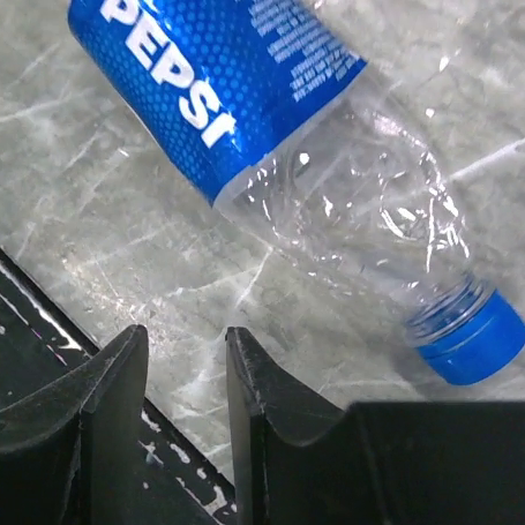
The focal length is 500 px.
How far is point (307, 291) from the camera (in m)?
0.18
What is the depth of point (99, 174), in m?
0.20
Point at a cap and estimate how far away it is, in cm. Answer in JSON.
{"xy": [473, 351], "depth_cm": 14.6}
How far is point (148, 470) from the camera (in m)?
0.19
